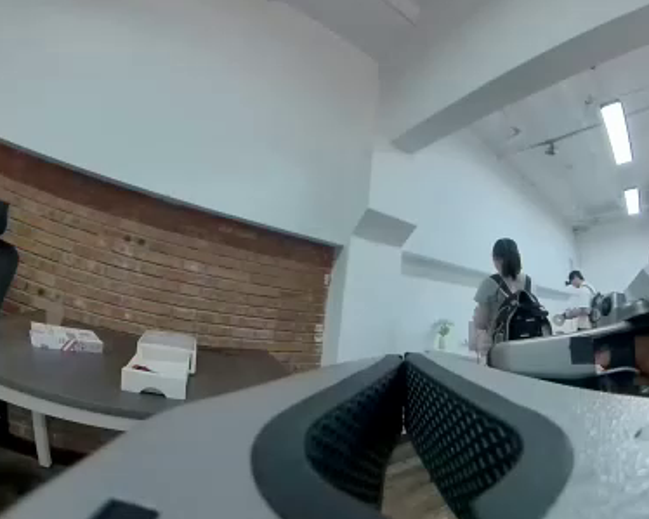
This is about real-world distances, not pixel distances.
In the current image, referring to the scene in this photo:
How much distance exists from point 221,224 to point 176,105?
693 millimetres

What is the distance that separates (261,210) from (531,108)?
274.0 cm

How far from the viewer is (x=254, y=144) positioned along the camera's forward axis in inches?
56.86

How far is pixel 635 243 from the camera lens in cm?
263.7

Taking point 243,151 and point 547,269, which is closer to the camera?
point 243,151

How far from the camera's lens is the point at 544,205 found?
323.8 centimetres

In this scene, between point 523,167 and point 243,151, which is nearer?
point 243,151

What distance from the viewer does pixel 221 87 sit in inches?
53.71

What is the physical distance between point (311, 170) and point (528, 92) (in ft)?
4.381

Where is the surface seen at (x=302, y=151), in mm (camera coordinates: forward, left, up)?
(1572, 156, 656)

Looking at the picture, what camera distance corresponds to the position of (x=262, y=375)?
3.561 ft

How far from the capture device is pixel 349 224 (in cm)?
163.5

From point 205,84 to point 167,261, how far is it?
0.981 m

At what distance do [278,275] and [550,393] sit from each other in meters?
1.589

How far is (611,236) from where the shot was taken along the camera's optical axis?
3081 millimetres

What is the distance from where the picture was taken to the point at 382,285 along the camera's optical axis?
65.81 inches

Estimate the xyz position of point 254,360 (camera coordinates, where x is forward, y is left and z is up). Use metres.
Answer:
(1.315, 0.353, -0.490)

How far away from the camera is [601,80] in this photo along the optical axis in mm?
1168

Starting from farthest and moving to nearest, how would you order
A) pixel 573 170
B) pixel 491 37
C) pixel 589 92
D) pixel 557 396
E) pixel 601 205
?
pixel 601 205
pixel 573 170
pixel 589 92
pixel 491 37
pixel 557 396

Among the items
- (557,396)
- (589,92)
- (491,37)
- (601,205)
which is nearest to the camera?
(557,396)

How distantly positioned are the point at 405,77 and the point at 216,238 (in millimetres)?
1663

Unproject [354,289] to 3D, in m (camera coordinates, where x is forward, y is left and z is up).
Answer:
(1.596, -0.178, -0.180)
